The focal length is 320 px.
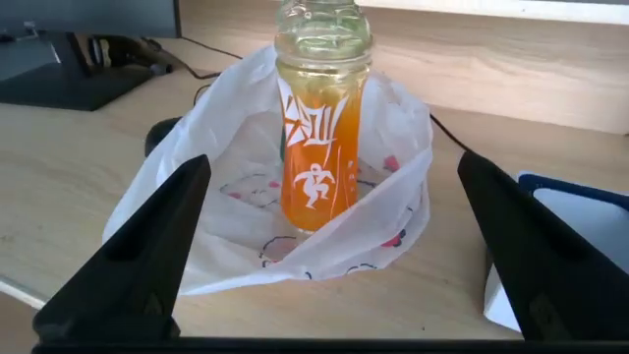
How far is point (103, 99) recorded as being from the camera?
552mm

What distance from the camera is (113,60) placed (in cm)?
70.3

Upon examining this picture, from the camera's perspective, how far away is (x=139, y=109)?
54.6 cm

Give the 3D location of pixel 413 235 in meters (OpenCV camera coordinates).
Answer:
(0.088, 0.052, 0.286)

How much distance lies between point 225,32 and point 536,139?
59.0 cm

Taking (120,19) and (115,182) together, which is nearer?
(115,182)

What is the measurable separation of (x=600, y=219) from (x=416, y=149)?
16.8 centimetres

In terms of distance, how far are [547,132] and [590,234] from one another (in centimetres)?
32.8

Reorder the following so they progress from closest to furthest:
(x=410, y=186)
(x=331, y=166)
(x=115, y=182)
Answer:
(x=331, y=166)
(x=410, y=186)
(x=115, y=182)

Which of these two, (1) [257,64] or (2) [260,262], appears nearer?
(2) [260,262]

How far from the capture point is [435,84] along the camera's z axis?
562 millimetres

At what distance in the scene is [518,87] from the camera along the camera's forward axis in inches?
20.67

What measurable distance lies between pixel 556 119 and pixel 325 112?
508 mm

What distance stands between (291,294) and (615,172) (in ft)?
1.496

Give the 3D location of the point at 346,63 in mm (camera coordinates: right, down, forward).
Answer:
(19, -69, 195)

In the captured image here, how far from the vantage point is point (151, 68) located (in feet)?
2.186

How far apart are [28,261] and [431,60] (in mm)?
588

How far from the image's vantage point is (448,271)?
288 millimetres

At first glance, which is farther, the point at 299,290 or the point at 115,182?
the point at 115,182

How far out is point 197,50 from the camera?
0.688 m

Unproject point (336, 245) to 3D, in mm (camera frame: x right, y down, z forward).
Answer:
(17, 54, 254)

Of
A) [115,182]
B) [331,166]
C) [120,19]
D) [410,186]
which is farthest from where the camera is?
[120,19]

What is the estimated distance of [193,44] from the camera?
2.248ft
